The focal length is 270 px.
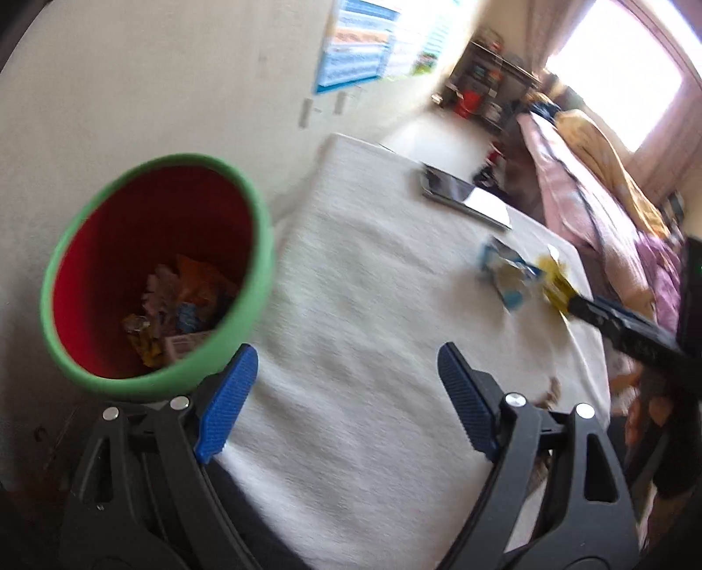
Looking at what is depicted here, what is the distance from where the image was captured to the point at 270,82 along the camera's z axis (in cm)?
42.0

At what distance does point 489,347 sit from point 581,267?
14.85 inches

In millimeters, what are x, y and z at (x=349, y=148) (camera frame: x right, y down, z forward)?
(1, -186, 364)

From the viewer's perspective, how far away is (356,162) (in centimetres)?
34.8

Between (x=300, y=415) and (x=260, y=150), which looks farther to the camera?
(x=260, y=150)

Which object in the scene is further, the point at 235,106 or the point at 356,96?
the point at 356,96

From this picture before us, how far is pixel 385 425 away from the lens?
0.187m

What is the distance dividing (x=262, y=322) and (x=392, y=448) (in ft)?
0.474

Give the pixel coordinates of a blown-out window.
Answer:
(614,74)

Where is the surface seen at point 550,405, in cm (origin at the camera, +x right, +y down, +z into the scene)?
(24.1, 15.4, 22.8)

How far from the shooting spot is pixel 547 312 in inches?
11.96

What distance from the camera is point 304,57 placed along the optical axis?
1.436ft

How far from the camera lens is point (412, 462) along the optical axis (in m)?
0.174

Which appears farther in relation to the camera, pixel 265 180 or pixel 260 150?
pixel 265 180

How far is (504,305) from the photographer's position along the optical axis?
0.285m

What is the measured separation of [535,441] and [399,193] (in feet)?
1.067

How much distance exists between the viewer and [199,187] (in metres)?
0.250

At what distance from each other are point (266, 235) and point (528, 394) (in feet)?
1.020
